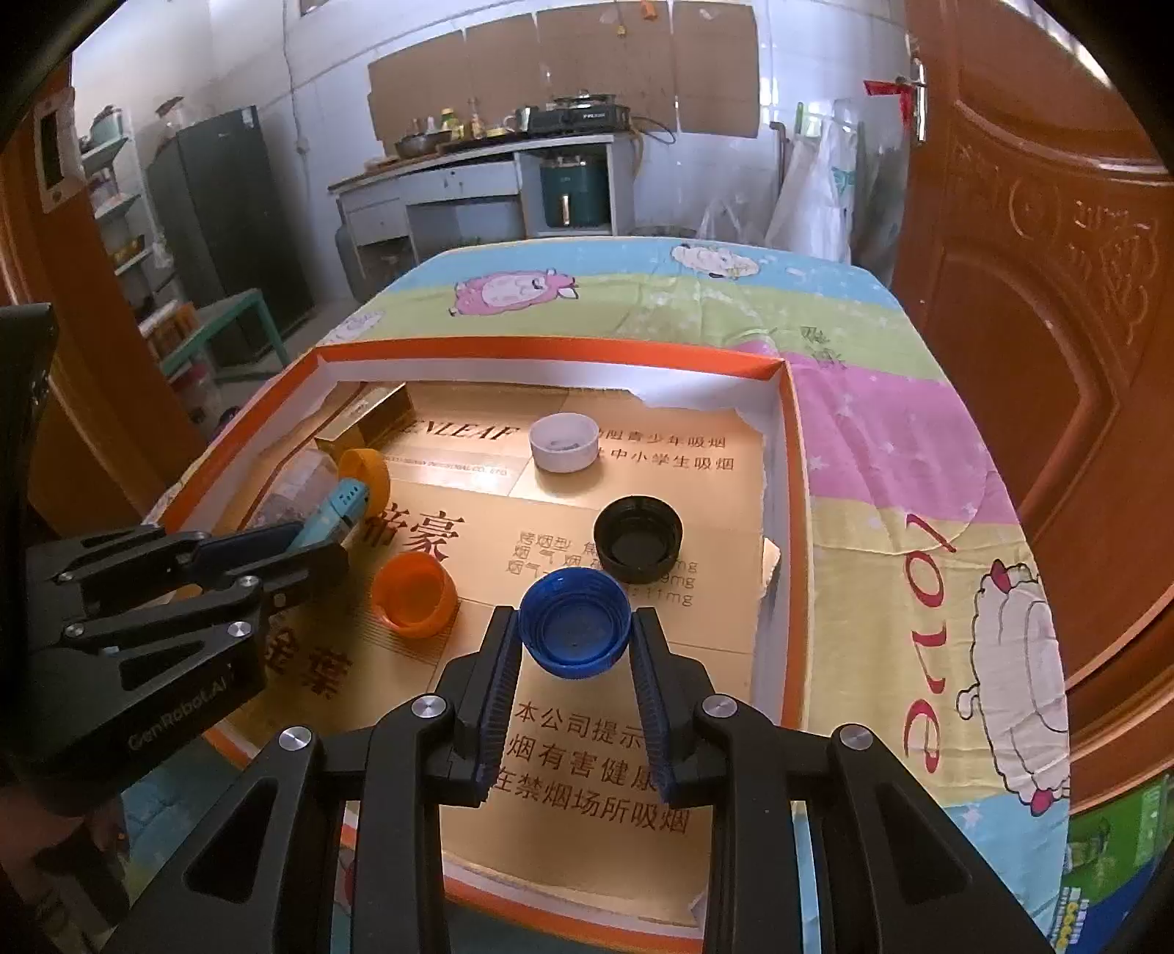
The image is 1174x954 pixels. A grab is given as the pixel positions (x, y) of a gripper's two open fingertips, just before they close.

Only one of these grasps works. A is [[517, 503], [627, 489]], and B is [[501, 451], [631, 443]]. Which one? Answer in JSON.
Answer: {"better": "B", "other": "misses"}

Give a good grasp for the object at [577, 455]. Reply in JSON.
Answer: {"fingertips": [[508, 456], [623, 438]]}

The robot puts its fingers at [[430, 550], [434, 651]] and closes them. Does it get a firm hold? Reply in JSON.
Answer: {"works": true}

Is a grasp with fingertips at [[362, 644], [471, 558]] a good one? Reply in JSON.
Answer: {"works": true}

